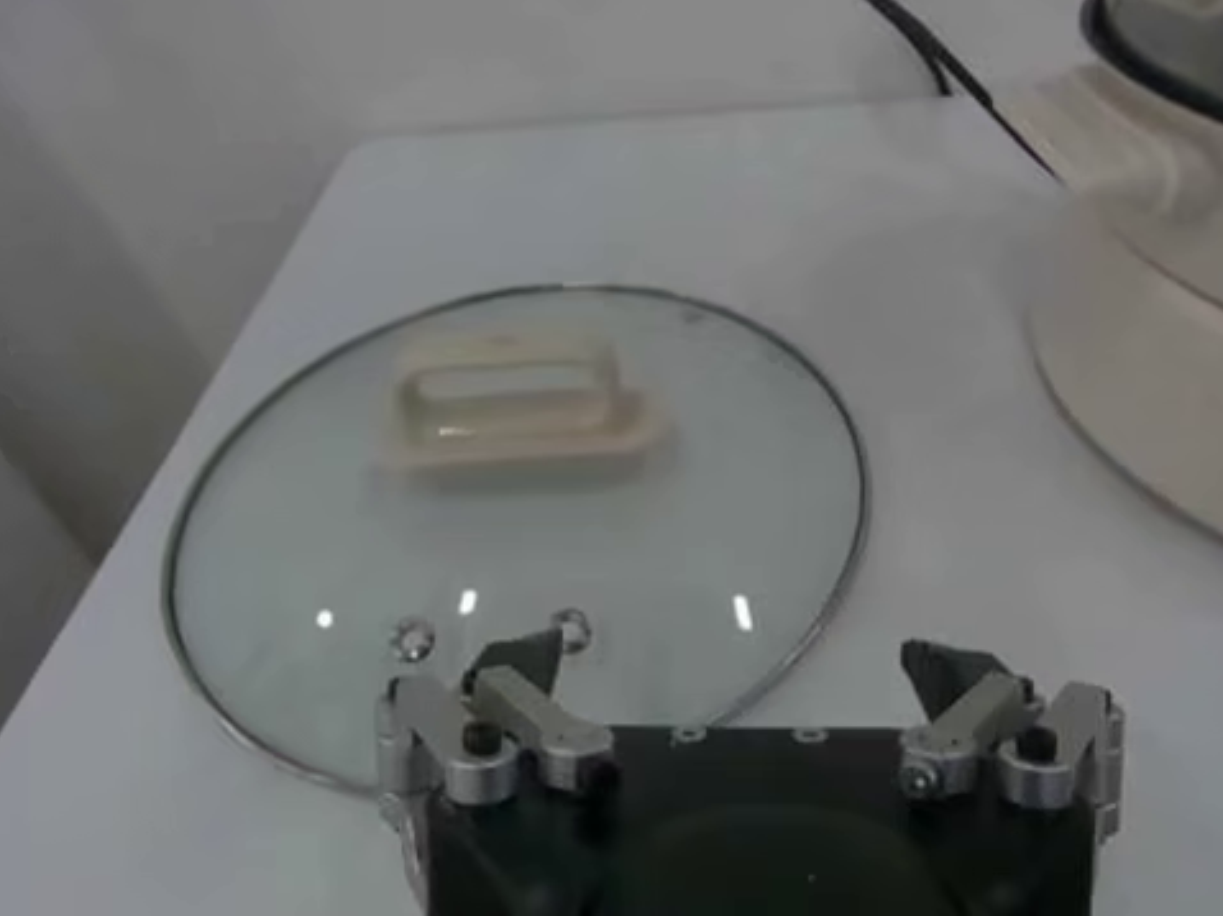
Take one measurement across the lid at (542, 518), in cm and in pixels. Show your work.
Physical span ≈ 26.7 cm
Edge pixels: (166, 593), (861, 456)
Span in pixels = √((861 - 166)² + (593 - 456)²) = 708 px
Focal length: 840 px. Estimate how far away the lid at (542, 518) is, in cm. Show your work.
Depth = focal length × physical span / span in pixels = 840 × 26.7 / 708 = 31.7 cm
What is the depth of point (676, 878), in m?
0.13
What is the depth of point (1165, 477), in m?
0.30
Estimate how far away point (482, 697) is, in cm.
17.0
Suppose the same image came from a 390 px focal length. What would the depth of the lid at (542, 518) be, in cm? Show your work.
Depth = focal length × physical span / span in pixels = 390 × 26.7 / 708 = 14.7 cm
